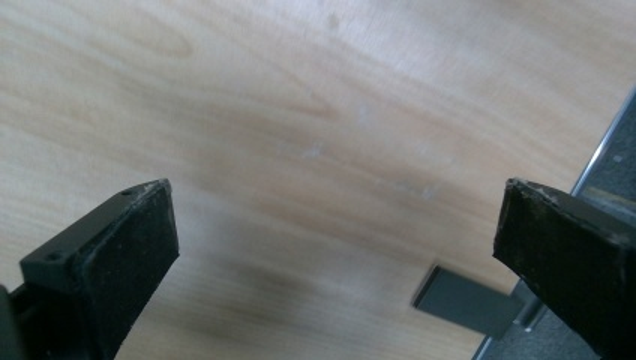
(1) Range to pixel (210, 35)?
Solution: I'd say 10.1 centimeters.
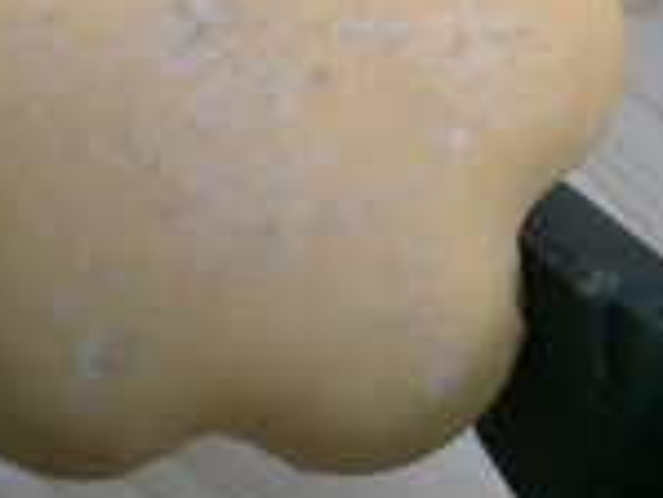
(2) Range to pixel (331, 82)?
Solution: I'd say 7.2 centimeters.
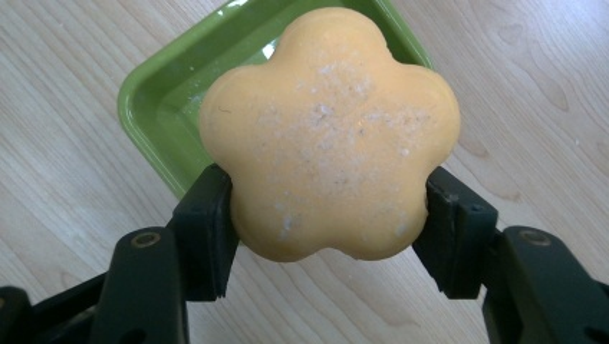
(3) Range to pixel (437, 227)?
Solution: I'd say 8.0 centimeters.
